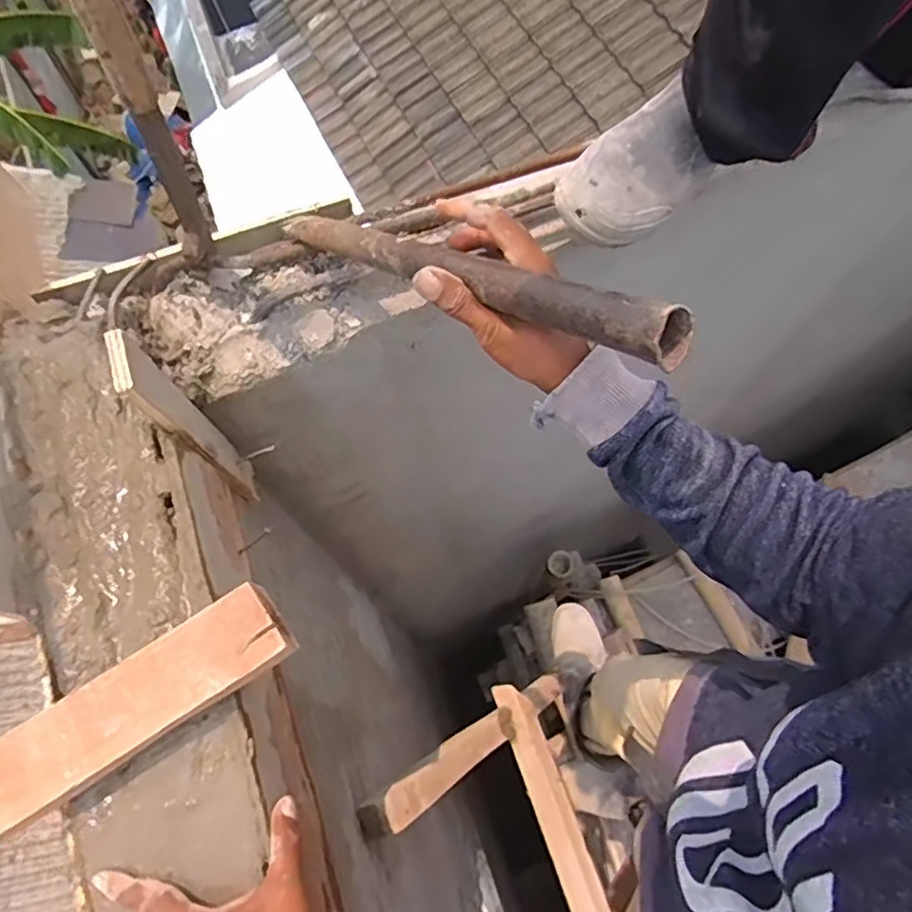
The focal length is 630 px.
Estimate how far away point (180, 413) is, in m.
0.620
